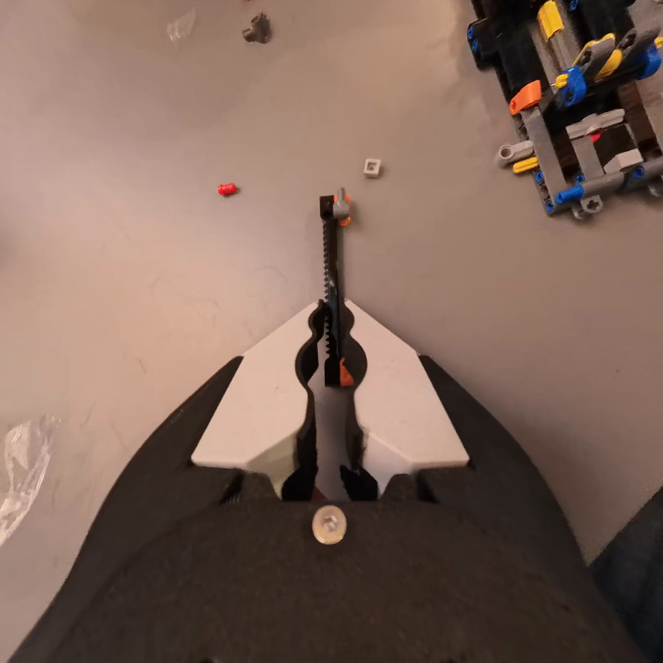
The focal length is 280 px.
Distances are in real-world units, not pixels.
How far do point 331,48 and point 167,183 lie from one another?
0.420 ft

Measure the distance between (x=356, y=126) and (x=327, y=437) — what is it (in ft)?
0.580

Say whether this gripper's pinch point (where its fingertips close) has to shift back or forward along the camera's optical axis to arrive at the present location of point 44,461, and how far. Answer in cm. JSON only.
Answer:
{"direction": "forward", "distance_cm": 2.1}

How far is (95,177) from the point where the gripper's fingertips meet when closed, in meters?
0.179

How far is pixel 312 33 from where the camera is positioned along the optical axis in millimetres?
168

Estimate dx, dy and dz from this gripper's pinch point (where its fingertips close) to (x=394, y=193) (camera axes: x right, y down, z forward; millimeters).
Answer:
(35, -61, 3)

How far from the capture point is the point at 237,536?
0.048 metres

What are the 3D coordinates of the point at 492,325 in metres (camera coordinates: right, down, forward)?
(0.083, -0.003, 0.143)

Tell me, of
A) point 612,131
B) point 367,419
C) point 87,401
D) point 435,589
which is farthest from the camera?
point 87,401

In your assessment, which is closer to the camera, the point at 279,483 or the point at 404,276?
the point at 279,483

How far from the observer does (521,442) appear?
0.137 m

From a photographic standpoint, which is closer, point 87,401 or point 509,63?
point 509,63

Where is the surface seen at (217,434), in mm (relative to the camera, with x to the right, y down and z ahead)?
(-28, 26, 69)

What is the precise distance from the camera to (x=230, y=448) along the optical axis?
6.6 cm

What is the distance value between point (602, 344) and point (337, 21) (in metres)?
0.232

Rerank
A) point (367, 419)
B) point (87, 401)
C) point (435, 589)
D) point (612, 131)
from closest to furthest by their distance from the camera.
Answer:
point (435, 589) → point (367, 419) → point (612, 131) → point (87, 401)

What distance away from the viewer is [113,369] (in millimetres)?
171

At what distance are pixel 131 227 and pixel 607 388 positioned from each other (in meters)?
0.279

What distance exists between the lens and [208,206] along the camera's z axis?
0.556 feet

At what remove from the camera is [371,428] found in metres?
0.071

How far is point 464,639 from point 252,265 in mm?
162

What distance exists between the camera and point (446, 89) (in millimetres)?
154

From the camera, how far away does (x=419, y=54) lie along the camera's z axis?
158mm

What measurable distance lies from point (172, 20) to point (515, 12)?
206mm

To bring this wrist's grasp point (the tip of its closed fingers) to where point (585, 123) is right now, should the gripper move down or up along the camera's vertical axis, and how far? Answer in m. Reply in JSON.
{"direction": "up", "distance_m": 0.085}

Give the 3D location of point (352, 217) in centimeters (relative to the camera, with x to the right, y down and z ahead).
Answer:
(1.2, -6.5, 15.7)

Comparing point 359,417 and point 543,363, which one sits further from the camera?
point 543,363
